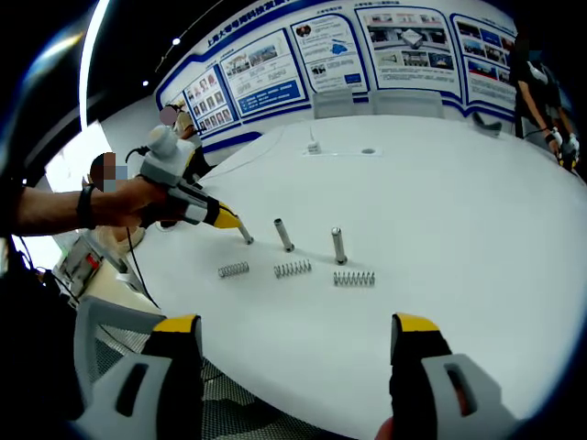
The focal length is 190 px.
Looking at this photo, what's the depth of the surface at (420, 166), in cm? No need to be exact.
Somewhere near 38 cm.

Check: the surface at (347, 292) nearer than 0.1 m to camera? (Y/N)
N.

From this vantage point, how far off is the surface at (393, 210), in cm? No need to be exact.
30 cm.

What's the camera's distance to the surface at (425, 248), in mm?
It's roughly 227 mm from the lens.

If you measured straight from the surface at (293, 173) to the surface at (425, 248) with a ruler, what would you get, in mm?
Just about 384 mm.

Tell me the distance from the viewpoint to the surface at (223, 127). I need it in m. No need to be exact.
2.85 m or so.

